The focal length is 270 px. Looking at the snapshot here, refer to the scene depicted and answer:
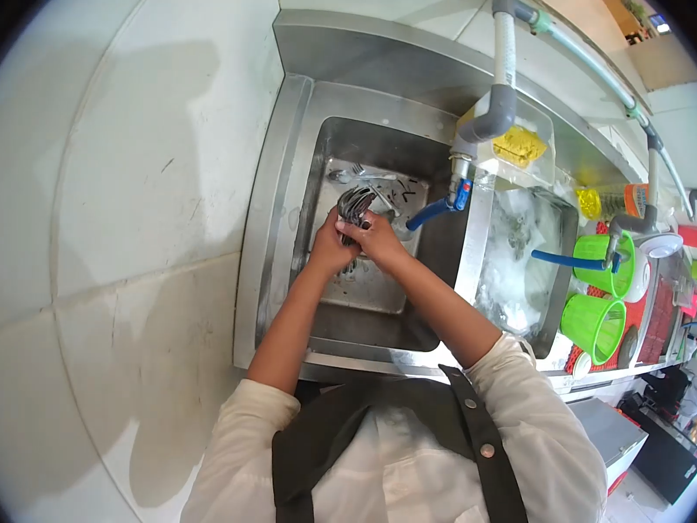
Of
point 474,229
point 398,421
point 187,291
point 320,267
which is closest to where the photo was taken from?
point 398,421

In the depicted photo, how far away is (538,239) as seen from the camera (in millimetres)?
553

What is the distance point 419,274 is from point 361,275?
0.391 metres

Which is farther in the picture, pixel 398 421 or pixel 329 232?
pixel 329 232

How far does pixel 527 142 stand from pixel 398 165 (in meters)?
0.420

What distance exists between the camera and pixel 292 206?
442 millimetres

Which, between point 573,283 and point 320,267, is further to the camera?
point 573,283

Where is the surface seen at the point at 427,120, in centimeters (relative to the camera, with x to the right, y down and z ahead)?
(15.1, -27.4, 44.7)

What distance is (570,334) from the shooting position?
49.2cm

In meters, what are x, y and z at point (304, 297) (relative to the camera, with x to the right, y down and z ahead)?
(-0.063, 0.050, 0.372)

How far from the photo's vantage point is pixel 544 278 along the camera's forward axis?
568mm

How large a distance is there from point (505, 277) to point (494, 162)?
0.272m

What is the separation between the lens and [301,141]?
17.09 inches

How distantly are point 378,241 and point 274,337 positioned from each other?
0.196 m

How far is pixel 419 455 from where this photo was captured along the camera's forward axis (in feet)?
0.532

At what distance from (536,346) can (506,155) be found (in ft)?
1.712

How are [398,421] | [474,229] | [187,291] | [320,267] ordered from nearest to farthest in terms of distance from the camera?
[398,421] < [187,291] < [320,267] < [474,229]

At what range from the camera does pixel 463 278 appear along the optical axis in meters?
0.477

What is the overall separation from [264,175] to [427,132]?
0.994 feet

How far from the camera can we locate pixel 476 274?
1.584 feet

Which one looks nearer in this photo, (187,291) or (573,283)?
(187,291)

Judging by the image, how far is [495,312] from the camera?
57.7 centimetres

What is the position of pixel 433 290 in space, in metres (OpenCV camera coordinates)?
(0.113, 0.038, 0.343)
